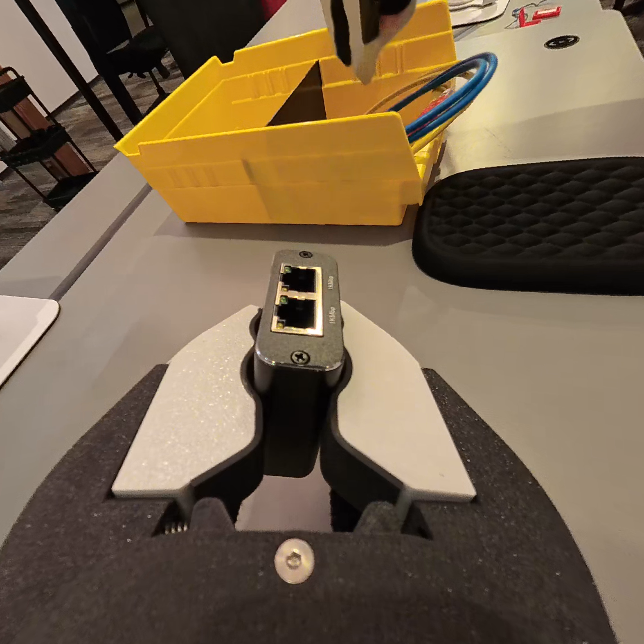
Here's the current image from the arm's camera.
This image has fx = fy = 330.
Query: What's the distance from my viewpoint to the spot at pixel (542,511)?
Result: 2.5 inches.
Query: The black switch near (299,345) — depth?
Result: 3.1 inches.
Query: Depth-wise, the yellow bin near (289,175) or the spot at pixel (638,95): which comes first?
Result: The yellow bin near (289,175).
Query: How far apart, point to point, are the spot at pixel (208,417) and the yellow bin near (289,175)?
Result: 10.2 inches.
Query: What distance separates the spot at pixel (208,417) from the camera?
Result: 2.9 inches.
